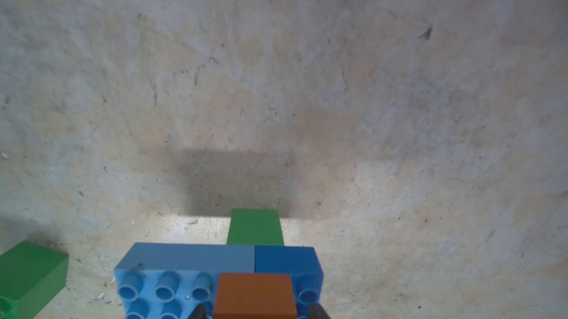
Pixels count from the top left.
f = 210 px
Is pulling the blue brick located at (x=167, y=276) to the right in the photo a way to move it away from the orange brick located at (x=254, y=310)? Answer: no
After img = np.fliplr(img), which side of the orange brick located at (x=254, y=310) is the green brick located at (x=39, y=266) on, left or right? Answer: right
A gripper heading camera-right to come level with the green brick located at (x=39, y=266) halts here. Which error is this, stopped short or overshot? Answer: overshot
